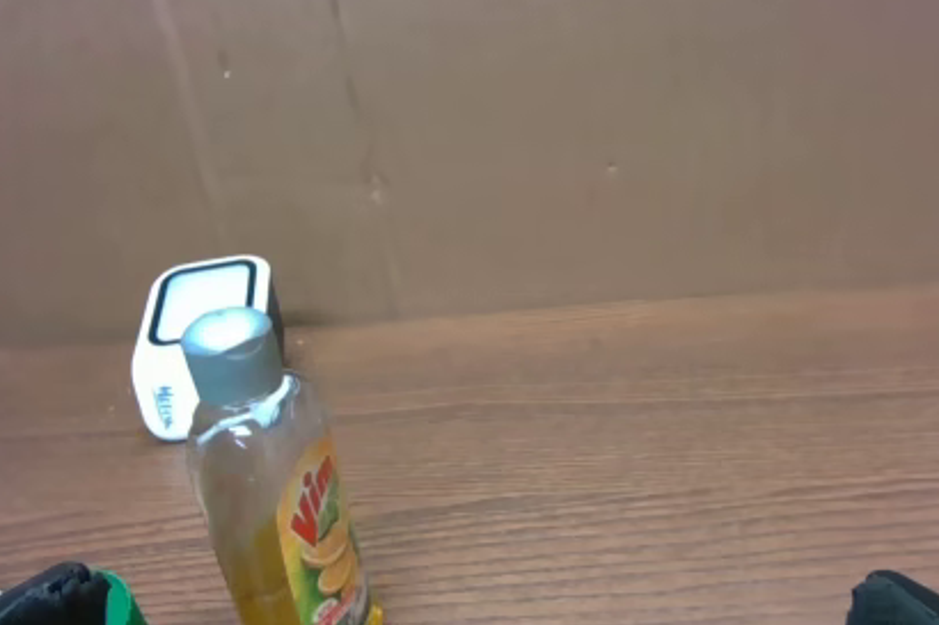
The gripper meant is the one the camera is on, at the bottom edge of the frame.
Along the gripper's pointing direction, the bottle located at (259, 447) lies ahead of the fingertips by 146 mm.
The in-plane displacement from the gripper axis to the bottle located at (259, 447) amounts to 83 mm to the left and 72 mm down.
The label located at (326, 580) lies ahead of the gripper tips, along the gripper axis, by 147 mm.
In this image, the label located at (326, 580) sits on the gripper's left.
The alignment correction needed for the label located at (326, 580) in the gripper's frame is 66 mm to the left and 133 mm down.
